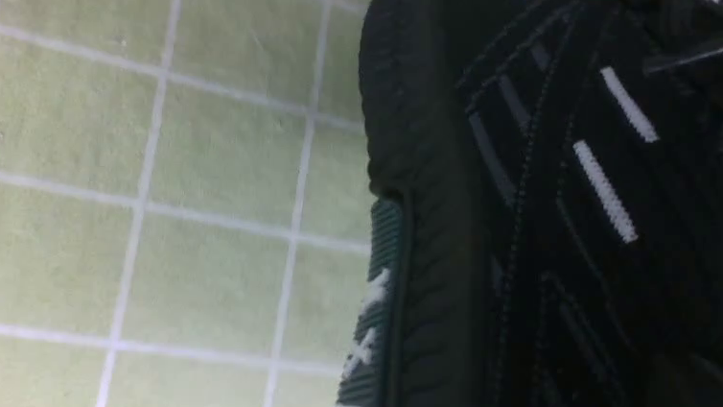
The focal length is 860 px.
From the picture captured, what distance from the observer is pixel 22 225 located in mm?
255

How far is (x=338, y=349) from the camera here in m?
0.300

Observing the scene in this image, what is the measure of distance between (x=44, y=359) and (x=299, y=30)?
0.142m

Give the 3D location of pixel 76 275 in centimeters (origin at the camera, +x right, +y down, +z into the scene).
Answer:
(-8.4, 2.1, 25.8)

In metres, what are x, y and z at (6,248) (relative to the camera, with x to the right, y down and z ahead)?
(-0.102, 0.013, 0.252)

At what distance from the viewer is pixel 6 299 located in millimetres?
248

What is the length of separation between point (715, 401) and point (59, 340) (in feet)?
0.659

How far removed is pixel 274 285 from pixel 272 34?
8.9cm

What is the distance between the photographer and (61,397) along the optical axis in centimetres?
25.1

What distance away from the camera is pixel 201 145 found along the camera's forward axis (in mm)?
289

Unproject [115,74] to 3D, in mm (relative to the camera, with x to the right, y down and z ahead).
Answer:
(-78, -41, 278)

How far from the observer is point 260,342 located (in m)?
0.286

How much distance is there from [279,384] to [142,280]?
5.7 cm

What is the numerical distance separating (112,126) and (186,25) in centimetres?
4.5

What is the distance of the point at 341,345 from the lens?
11.83 inches

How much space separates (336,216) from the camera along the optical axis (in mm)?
309

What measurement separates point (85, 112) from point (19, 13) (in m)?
0.035

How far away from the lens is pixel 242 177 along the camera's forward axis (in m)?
0.294
